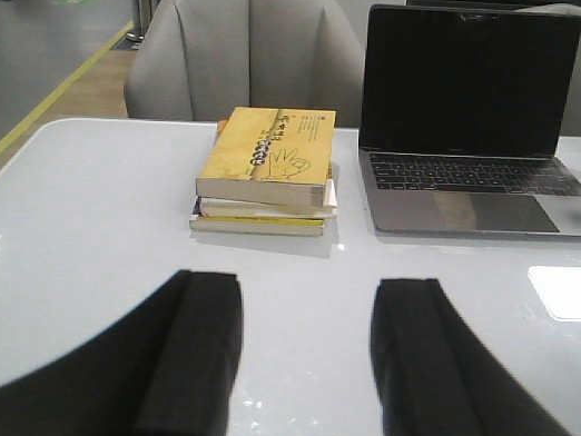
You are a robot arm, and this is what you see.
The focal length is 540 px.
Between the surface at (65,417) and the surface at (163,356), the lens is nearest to the surface at (65,417).
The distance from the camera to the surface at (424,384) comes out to eight centimetres.
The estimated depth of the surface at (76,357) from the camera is eight centimetres.
